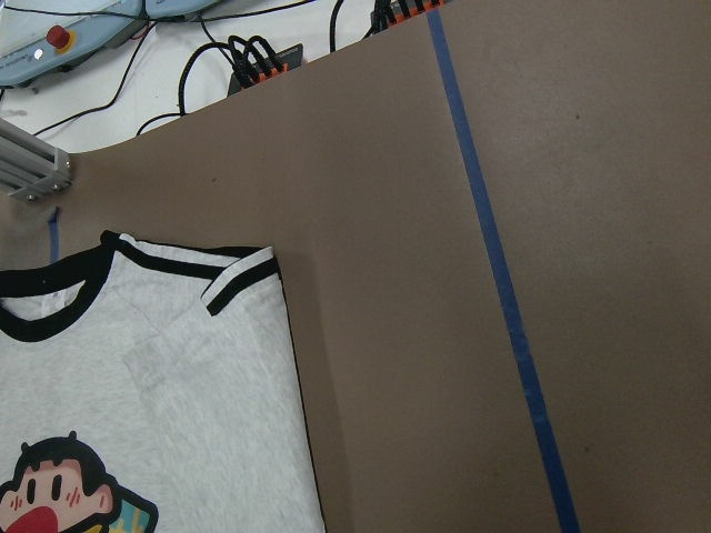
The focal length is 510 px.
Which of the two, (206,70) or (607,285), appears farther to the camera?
(206,70)

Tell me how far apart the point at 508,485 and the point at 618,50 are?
0.299m

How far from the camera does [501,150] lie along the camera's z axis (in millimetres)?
365

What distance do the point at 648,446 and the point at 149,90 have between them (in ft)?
2.168

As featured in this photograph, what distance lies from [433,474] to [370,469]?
0.042m

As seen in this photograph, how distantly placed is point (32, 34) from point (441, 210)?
697 millimetres

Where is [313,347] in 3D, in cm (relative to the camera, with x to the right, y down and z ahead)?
(-3.2, 6.0, 37.7)

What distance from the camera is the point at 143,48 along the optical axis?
2.269ft

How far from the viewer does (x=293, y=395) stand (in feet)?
1.163

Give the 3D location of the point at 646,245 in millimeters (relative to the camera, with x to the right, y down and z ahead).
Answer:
(178, -12, 315)

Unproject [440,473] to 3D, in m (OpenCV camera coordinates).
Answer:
(0.052, 0.131, 0.322)

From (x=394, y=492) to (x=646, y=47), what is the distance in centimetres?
34.1

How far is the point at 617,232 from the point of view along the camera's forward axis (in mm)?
323

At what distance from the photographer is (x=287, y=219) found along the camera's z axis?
41.5 cm

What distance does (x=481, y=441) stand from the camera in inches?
12.53

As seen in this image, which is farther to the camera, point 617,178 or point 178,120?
point 178,120

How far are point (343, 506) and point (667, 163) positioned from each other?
0.303 m

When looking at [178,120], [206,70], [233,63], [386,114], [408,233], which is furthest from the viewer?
[206,70]

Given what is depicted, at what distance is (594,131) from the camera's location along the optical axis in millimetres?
345

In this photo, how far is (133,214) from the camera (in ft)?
1.559

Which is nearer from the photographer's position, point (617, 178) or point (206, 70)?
point (617, 178)

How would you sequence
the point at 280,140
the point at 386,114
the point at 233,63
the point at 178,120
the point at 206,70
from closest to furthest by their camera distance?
the point at 386,114
the point at 280,140
the point at 178,120
the point at 233,63
the point at 206,70

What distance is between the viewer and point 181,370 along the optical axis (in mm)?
393
